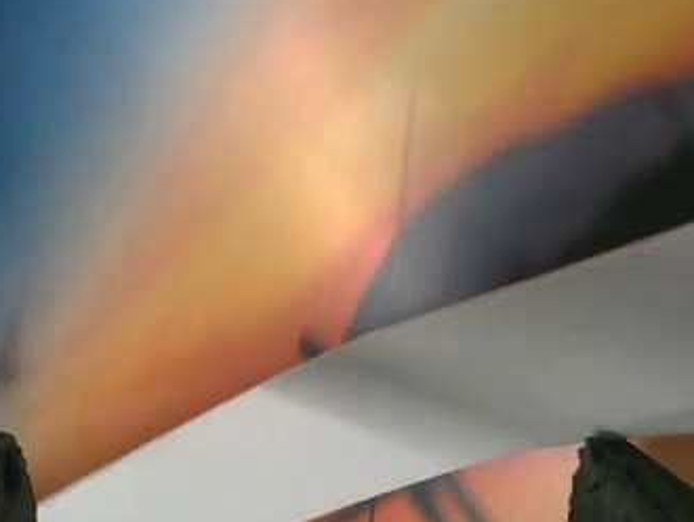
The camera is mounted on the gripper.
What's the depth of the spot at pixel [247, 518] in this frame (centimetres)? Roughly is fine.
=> 15 cm
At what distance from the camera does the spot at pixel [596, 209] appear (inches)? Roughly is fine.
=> 4 in
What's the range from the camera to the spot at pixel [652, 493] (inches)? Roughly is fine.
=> 3 in
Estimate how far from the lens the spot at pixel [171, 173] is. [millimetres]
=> 145 mm
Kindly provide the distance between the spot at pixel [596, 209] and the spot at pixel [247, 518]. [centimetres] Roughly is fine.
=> 9 cm
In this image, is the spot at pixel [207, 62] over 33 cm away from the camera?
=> no
